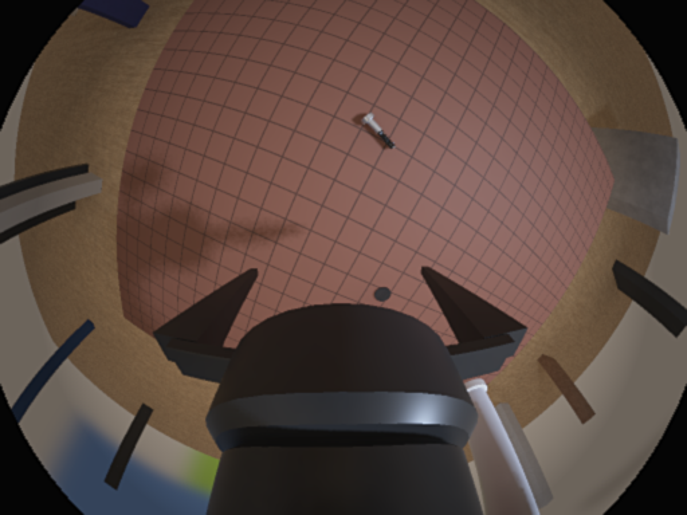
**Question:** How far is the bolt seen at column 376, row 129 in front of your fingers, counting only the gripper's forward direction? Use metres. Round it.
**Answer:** Approx. 0.11 m.

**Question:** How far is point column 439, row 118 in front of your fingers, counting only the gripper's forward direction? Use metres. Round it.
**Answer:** Approx. 0.12 m.

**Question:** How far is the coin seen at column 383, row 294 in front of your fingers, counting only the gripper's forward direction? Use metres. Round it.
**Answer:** Approx. 0.11 m.

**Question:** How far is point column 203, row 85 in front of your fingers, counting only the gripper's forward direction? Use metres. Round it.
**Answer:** Approx. 0.12 m.

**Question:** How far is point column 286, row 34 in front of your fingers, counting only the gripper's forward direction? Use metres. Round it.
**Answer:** Approx. 0.12 m.

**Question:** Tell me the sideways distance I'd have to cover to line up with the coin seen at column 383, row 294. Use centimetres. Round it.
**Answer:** Probably 6 cm to the right.

